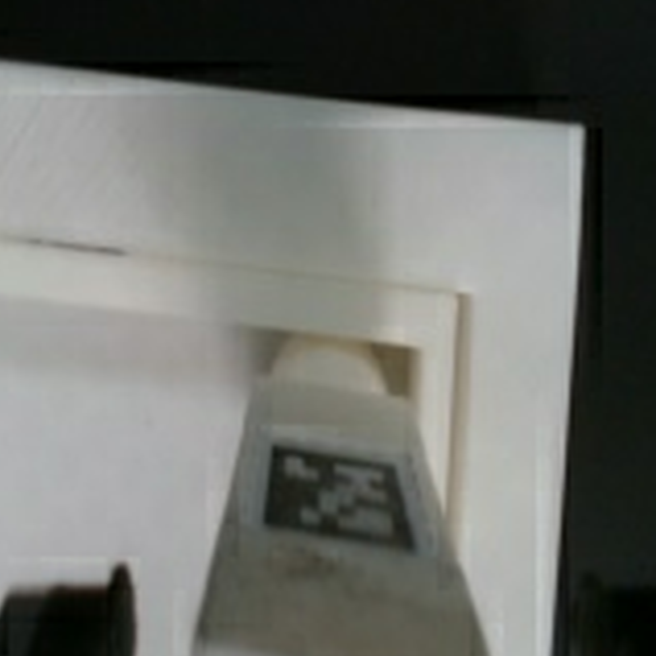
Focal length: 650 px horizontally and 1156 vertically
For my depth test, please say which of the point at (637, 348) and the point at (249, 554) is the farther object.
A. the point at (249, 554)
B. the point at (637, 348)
B
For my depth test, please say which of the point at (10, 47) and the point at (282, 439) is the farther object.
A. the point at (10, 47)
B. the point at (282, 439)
A
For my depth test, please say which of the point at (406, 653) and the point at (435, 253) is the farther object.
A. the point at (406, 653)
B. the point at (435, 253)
B
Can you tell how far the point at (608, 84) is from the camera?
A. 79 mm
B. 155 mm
B
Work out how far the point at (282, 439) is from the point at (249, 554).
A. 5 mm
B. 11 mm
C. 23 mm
C
